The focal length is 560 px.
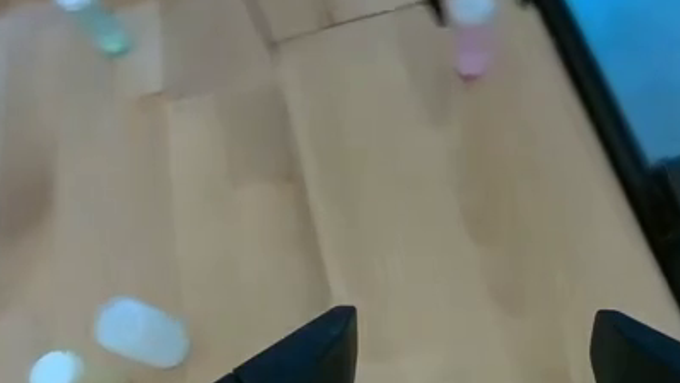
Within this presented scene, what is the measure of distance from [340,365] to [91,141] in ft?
1.52

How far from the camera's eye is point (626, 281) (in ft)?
1.02

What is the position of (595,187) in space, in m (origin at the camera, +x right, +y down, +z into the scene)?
(0.167, -0.004, 0.343)

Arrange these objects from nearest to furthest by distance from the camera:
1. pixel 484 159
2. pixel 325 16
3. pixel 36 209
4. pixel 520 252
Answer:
1. pixel 520 252
2. pixel 484 159
3. pixel 36 209
4. pixel 325 16

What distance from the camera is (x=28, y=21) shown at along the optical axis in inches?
23.16

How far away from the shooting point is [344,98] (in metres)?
0.42

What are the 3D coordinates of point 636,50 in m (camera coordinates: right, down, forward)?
(0.806, -0.388, 1.434)

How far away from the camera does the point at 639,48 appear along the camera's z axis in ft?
4.71

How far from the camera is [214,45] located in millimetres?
531

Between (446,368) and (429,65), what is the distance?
0.22 meters

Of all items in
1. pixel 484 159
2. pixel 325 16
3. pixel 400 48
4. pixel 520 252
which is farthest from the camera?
pixel 325 16

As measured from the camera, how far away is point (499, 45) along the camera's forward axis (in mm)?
414

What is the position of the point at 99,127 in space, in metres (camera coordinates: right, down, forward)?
(-0.199, -0.052, 0.508)

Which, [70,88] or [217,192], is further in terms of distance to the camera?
[70,88]

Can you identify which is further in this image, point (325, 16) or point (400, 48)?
point (325, 16)

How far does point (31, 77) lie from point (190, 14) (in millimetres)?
151

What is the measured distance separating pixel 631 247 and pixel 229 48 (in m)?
0.38

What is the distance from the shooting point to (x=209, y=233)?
1.433 feet

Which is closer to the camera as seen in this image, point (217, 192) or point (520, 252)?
point (520, 252)

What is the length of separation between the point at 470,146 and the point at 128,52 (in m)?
0.34

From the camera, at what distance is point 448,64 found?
41.5 cm

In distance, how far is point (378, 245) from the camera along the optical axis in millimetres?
355

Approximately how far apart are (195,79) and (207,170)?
3.77 inches
